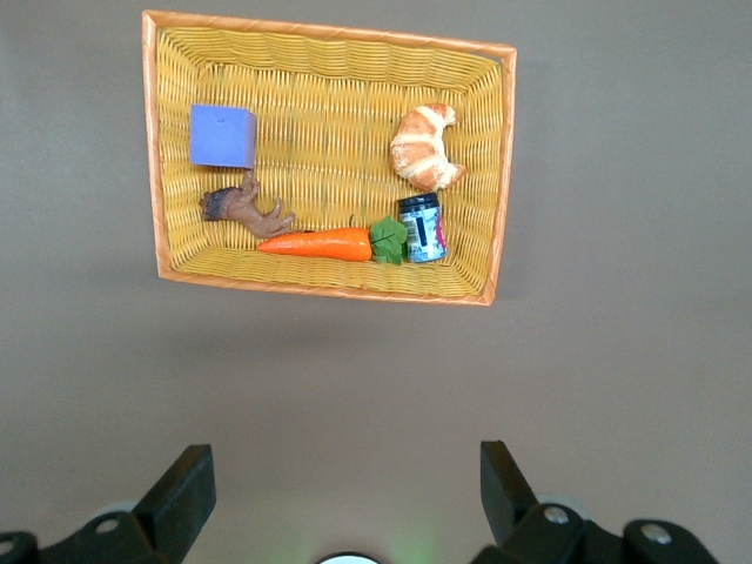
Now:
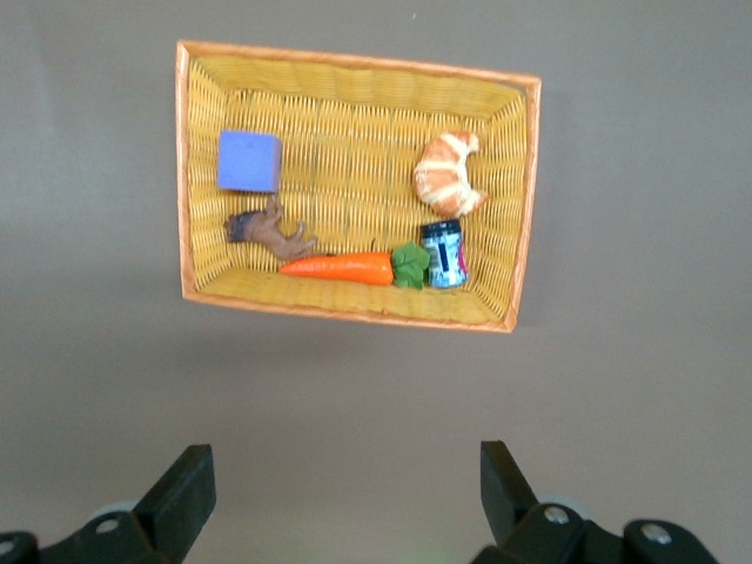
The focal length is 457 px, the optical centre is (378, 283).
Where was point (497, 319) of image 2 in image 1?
[476, 292]
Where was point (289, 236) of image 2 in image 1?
[266, 213]
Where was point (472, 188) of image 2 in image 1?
[450, 161]
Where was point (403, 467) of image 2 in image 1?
[386, 442]
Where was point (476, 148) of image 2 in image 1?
[453, 121]
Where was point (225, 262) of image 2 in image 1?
[201, 241]
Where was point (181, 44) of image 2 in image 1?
[147, 14]
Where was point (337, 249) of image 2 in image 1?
[315, 226]
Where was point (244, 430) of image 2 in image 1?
[227, 410]
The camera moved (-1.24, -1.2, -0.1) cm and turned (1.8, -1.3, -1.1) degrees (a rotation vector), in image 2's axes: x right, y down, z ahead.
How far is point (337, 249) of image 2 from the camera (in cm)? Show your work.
Match in image 1: (315, 226)
Lens distortion: small
Corrected for the turn = (315, 226) rotated by (-1.8, 1.3, 1.1) degrees = (327, 240)
Shift in x = 327 - 337 = -10 px
Pixels from centre = 327 - 378 = -51 px
Depth = (focal length · move right - pixels from centre · move ahead) / shift = (457 · (-1.24) - (-51) · (-0.1)) / (-10) = (-566.68 - 5.1) / (-10) = -571.78 / (-10) = 57.2 cm
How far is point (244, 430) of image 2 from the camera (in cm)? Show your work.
Match in image 1: (227, 410)
Lens distortion: small
Corrected for the turn = (227, 410) rotated by (-1.8, 1.3, 1.1) degrees = (235, 422)
Shift in x = 235 - 244 = -9 px, too small to triangulate
Estimated depth ≈ 61.7 cm
